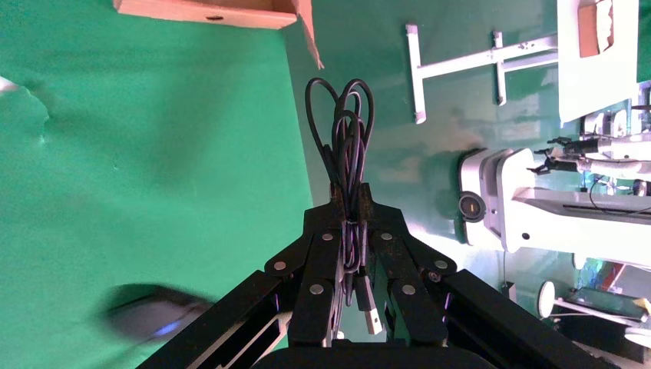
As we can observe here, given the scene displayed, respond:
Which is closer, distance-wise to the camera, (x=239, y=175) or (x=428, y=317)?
(x=428, y=317)

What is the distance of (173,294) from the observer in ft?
1.17

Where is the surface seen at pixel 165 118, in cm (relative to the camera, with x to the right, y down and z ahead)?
(-16.9, -7.2, 34.8)

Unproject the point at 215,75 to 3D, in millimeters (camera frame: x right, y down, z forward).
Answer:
(-127, -127, 377)

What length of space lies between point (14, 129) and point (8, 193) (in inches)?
2.12

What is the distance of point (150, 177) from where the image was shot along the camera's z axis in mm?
343

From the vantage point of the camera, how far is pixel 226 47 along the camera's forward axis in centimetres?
38.2

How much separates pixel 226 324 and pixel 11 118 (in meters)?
0.32

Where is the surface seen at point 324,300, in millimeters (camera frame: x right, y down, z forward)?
(-1, 28, 84)

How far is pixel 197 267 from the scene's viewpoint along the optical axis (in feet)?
1.24

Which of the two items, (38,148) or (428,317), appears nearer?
(428,317)

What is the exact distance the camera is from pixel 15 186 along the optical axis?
11.05 inches

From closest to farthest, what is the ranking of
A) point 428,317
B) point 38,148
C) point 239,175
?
point 428,317
point 38,148
point 239,175

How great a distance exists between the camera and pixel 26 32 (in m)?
0.28

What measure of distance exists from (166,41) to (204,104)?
71mm

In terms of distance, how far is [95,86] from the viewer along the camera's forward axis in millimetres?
310

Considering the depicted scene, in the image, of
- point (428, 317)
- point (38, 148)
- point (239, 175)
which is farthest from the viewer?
point (239, 175)

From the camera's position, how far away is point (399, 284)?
0.290 ft

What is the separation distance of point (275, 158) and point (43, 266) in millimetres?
254

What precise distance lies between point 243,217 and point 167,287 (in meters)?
0.11

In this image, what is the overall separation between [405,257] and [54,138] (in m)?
0.34

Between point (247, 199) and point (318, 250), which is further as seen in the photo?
point (247, 199)

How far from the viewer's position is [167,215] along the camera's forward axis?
0.35 metres
